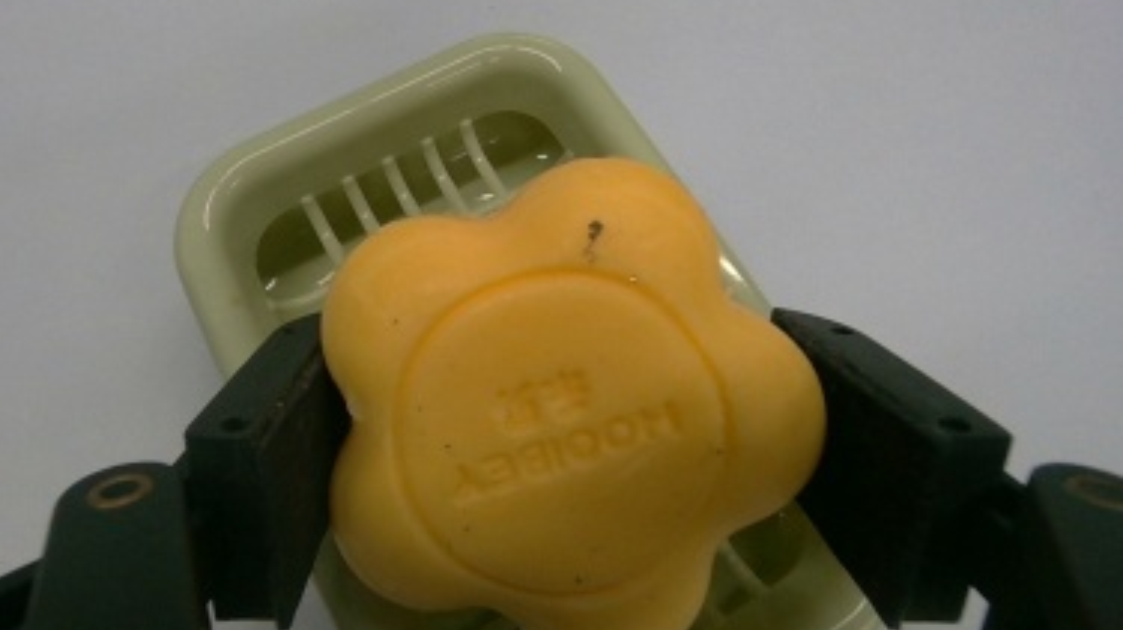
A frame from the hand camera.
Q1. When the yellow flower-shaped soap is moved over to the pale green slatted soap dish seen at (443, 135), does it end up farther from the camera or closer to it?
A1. Farther

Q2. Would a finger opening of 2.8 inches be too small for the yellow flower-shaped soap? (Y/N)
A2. N

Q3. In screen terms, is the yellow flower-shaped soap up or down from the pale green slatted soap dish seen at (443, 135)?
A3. Down

